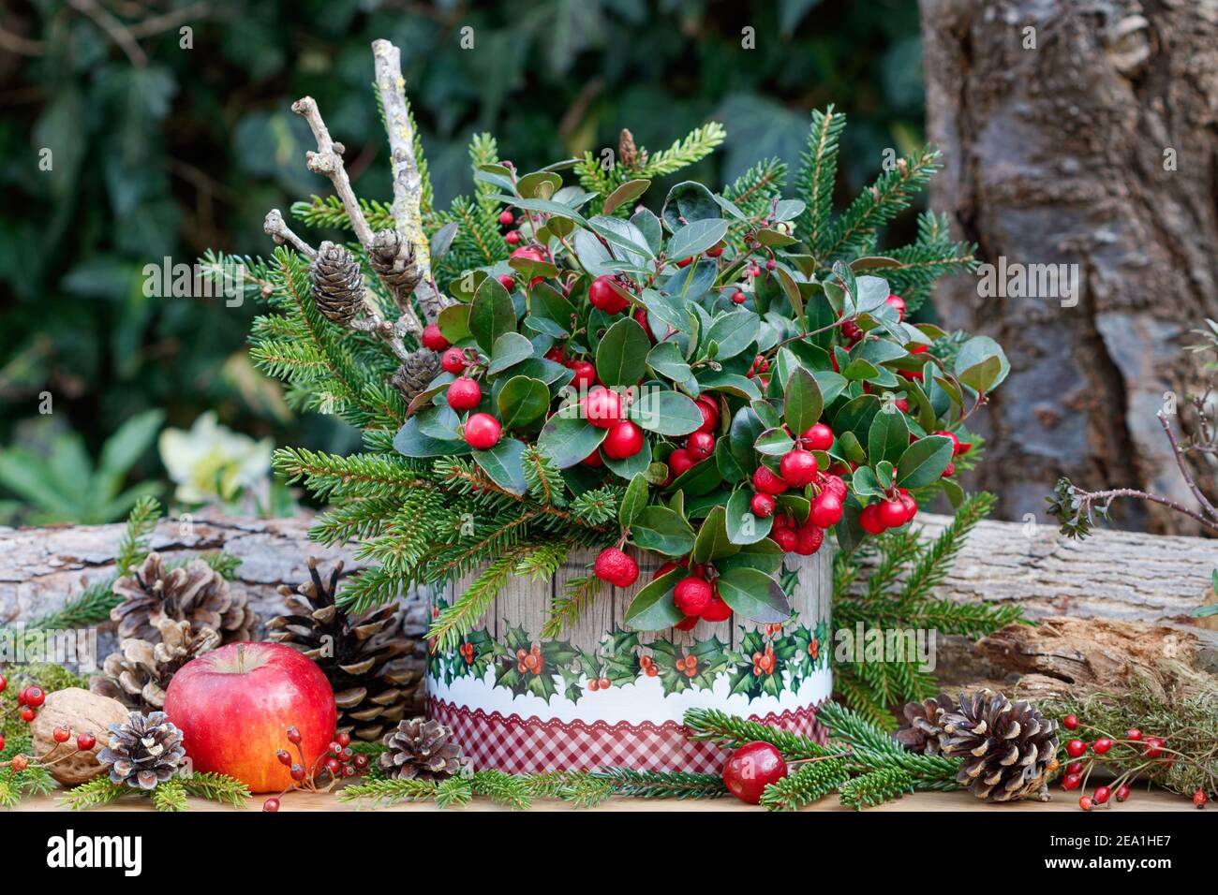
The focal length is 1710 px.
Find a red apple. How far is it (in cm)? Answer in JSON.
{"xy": [251, 711], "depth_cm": 63.0}
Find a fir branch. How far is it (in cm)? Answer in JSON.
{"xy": [750, 733], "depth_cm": 62.9}
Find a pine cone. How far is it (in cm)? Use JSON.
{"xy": [352, 654], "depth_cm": 70.5}
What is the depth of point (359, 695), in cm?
69.9
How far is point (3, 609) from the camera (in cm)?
77.1
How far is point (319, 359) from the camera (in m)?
0.655
